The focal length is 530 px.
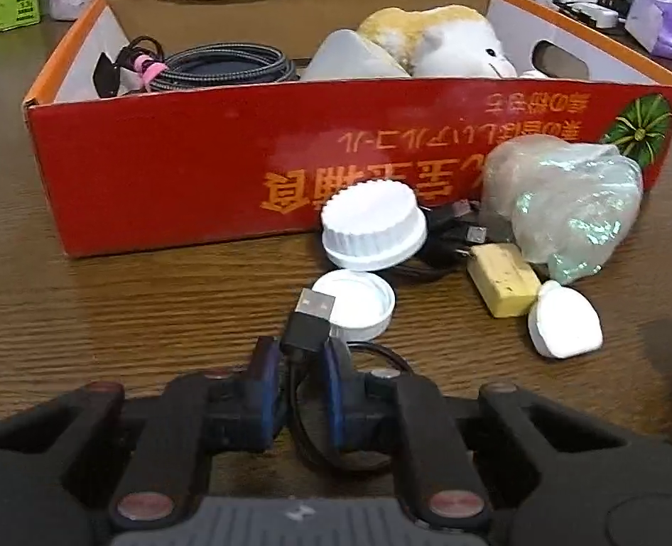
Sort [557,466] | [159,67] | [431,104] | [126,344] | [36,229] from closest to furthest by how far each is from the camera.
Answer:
[557,466] < [126,344] < [431,104] < [36,229] < [159,67]

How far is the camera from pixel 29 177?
26.6cm

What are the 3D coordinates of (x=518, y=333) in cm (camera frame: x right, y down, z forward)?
(7.1, 2.4, 19.8)

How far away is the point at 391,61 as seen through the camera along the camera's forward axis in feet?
0.750

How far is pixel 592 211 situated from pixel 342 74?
12.7 cm

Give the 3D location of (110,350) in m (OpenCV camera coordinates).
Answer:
(-0.082, 0.030, 0.180)

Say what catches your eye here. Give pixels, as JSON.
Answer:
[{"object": "limp black USB cable", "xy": [307, 324]}]

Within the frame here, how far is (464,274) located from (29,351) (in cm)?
17.9

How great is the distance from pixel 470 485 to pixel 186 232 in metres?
0.177

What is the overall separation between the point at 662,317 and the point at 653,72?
6.24 inches

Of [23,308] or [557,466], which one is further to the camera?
[23,308]

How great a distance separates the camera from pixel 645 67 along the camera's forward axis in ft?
0.887

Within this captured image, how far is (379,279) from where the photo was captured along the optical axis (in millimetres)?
204

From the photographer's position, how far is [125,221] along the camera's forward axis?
206 millimetres

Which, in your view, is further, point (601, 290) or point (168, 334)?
point (601, 290)

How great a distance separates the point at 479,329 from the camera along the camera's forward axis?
20.0 centimetres

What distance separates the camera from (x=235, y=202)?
0.214m

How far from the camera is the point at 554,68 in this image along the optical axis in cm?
35.5
